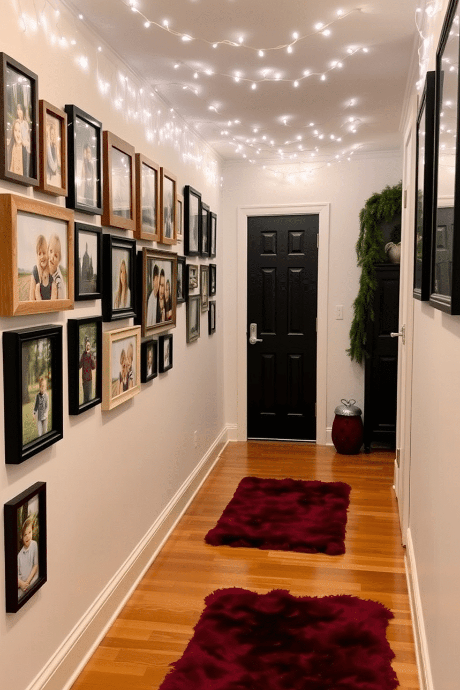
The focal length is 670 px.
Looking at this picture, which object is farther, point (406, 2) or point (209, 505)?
point (209, 505)

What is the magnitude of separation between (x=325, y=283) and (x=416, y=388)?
9.66ft

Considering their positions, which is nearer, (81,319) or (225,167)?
(81,319)

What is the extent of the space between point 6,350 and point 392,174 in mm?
4312

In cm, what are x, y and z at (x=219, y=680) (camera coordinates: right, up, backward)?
(-4, -120, -239)

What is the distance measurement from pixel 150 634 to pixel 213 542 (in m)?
0.98

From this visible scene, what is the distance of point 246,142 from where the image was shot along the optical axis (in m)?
4.98

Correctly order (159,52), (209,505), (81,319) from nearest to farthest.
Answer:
1. (81,319)
2. (159,52)
3. (209,505)

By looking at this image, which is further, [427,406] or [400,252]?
[400,252]

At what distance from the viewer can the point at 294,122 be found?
4337mm

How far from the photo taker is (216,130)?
455cm

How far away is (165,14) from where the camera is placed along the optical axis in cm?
260

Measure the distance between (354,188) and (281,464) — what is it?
2343 millimetres

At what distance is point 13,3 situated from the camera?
199 cm

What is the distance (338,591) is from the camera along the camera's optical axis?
3.12m

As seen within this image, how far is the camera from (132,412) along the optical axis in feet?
10.4

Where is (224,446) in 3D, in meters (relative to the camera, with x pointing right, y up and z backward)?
(-0.05, -0.87, -5.78)

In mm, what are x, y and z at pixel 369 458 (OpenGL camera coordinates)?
(1120, -912, -5422)

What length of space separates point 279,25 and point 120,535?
226 cm

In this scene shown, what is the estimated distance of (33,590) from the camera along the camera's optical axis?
2074 millimetres

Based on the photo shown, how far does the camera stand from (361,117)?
14.1 feet

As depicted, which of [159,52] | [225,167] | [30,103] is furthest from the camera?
[225,167]

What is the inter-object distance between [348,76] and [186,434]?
2332 millimetres
